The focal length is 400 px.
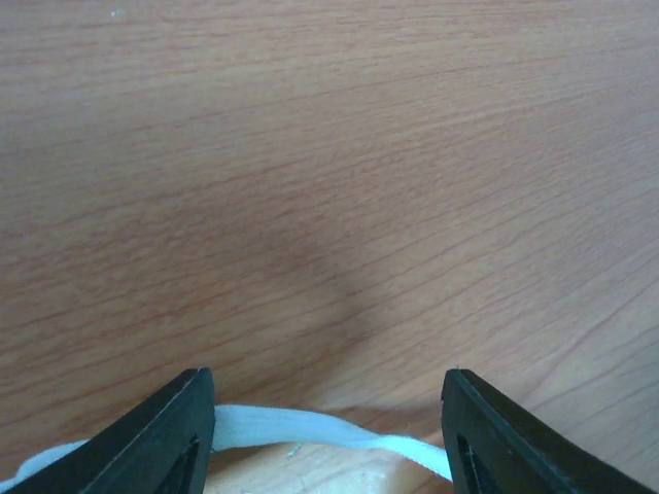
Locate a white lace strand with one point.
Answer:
[309, 427]

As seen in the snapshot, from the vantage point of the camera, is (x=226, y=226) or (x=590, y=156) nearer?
(x=226, y=226)

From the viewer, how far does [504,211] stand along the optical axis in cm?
14.1

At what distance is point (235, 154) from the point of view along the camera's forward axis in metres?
0.108

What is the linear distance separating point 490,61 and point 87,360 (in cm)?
15.8

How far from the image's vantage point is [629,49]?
0.178m

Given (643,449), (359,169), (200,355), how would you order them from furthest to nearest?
(643,449) > (359,169) > (200,355)

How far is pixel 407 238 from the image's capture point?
125 millimetres

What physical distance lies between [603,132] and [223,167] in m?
0.157

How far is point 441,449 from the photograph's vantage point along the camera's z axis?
0.123 metres

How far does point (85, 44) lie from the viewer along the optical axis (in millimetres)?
96

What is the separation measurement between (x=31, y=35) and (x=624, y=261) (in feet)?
0.692

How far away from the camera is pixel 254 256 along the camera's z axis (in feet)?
0.352

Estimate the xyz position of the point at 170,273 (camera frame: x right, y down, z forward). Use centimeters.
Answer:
(-3.8, 0.6, 9.9)

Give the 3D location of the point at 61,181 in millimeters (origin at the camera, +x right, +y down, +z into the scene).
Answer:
(-61, -15, 92)

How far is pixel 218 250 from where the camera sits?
104 millimetres

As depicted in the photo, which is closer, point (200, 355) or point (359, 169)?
point (200, 355)

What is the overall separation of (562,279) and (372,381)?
0.283ft
